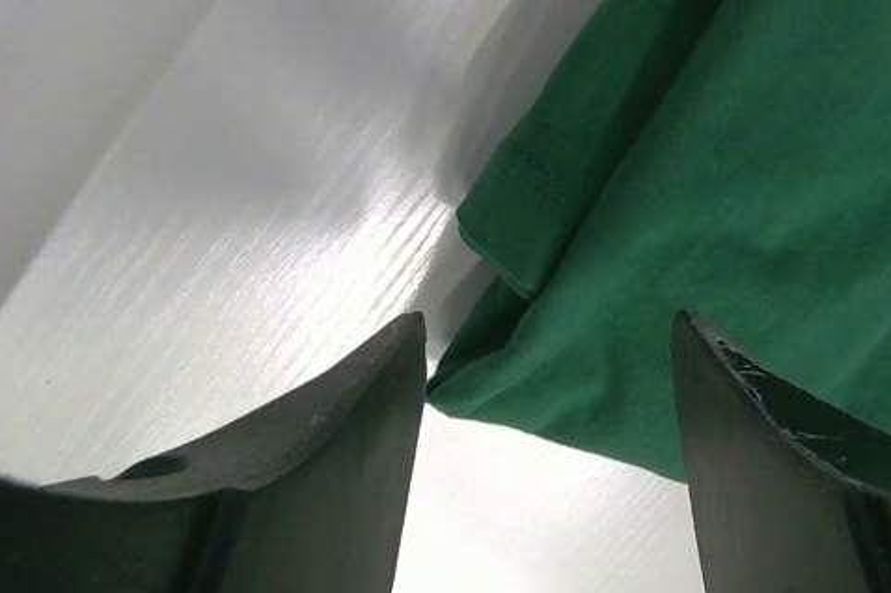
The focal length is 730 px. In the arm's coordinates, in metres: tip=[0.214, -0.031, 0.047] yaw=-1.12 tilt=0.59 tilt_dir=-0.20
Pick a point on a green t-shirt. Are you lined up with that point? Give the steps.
Green t-shirt: at (849, 127)
Going straight down, the gripper lands at: (491, 255)
Error right in the picture ≈ 0.104 m
Error up in the picture ≈ 0.022 m
Picture right, in the arm's axes = (cos(yaw), sin(yaw)) = (cos(-1.12), sin(-1.12)) = (0.436, -0.900)
Picture up, in the arm's axes = (-sin(yaw), cos(yaw)) = (0.900, 0.436)
Move = error right × picture right + error up × picture up = 0.104 × (0.436, -0.900) + 0.022 × (0.900, 0.436) = (0.065, -0.084) m
New position = tip + move = (0.214, -0.031) + (0.065, -0.084) = (0.279, -0.115) m
Length of the move = √(0.065² + (-0.084)²) = 0.106 m
Lined up (within 0.02 m)? 0.106 ≥ 0.02, so no
